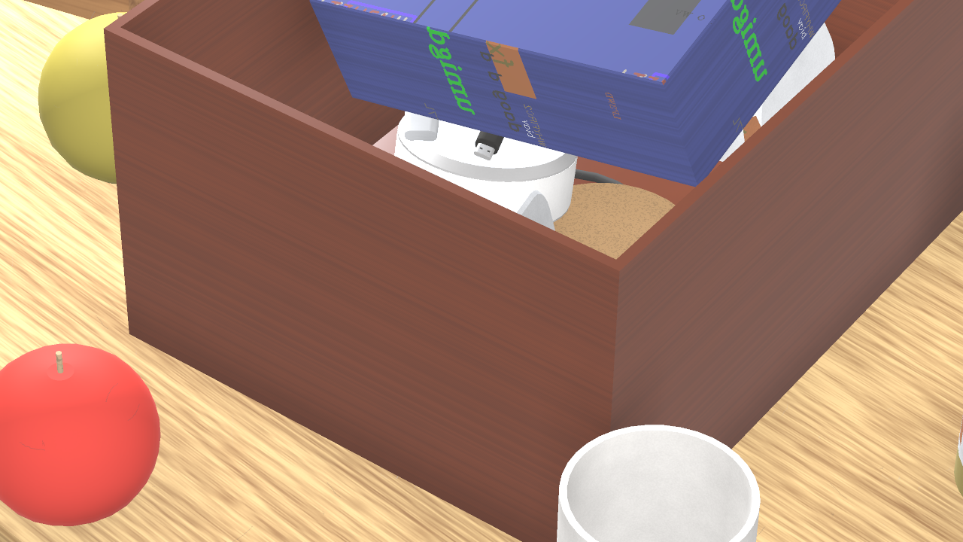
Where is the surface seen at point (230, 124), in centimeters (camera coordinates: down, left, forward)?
(-6.0, 10.3, 120.8)

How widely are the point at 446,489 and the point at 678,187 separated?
0.241 metres

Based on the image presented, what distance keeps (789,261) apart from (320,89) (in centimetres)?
25.6

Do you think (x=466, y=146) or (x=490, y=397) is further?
(x=466, y=146)

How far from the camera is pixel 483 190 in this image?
1337 mm

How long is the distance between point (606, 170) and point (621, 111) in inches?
7.74

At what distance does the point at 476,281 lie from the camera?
3.823 ft

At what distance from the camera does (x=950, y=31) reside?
1302mm

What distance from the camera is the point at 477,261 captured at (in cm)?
115.9

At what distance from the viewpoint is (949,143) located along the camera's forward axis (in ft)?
4.456

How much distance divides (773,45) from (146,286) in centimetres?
29.7

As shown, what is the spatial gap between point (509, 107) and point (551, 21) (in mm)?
50

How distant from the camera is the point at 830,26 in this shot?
1.492 metres

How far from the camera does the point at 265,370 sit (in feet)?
4.217

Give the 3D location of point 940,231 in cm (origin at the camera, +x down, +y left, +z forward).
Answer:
(-1.9, -21.8, 139.7)

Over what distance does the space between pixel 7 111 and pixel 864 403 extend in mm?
456

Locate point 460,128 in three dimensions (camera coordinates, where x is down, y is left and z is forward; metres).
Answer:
(-0.066, 0.010, 1.368)

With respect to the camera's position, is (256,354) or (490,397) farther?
(256,354)

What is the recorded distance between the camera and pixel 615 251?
1.367 meters

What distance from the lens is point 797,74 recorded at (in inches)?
52.23
